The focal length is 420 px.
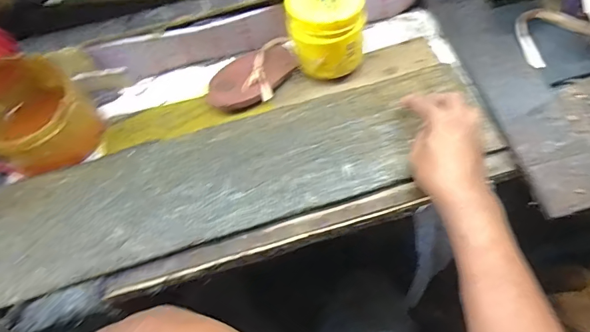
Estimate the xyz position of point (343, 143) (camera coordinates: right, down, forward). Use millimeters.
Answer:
(61, -28, 501)

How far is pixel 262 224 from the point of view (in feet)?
1.54

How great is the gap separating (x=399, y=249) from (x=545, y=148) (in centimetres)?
49.4

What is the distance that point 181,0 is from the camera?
59.1cm

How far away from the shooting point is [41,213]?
51.3cm

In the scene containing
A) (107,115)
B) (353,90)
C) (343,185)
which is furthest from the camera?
(107,115)

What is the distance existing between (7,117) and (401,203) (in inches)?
19.76

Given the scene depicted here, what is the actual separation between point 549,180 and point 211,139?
400 mm

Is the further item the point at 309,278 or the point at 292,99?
the point at 309,278

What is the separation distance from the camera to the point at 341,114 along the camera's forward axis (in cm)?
52.5

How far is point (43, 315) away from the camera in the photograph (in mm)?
452

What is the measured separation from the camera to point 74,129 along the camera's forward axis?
0.54m

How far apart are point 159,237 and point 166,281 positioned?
0.161 feet

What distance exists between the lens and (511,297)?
0.31 meters

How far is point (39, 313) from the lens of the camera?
0.45 m

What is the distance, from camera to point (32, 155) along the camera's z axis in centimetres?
52.6

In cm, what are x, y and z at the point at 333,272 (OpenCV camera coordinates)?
(8.6, 22.9, 88.9)

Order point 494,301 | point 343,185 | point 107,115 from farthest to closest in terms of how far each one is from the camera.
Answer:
point 107,115 → point 343,185 → point 494,301

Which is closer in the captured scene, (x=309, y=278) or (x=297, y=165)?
(x=297, y=165)

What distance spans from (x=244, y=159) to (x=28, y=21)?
1.206 ft

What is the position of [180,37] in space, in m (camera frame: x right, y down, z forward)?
(-0.148, -0.172, 0.585)

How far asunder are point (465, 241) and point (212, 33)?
43.0 centimetres

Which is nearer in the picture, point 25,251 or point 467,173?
point 467,173
